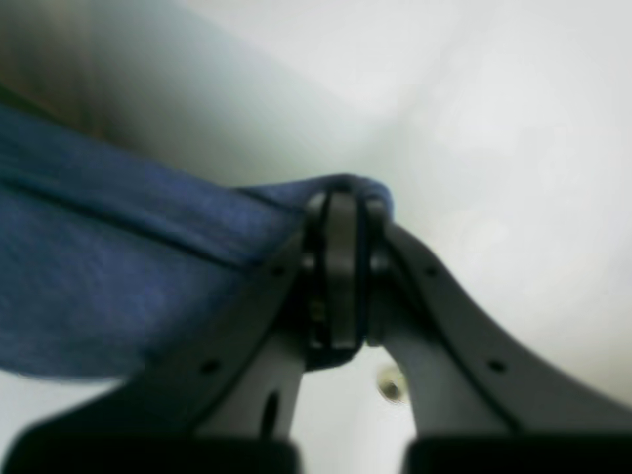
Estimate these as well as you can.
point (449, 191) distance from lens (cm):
19
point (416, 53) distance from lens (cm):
17
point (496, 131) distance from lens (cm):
18
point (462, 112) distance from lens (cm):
18
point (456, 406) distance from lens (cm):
6
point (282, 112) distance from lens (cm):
19
